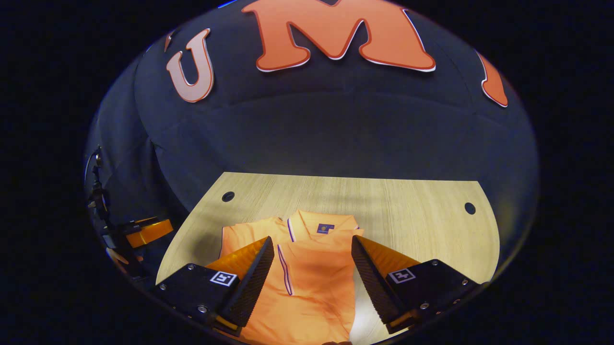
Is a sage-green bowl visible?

no

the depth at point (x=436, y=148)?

296 mm, roughly.

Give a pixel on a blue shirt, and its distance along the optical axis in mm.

I can't answer that: there isn't a blue shirt in the photo.

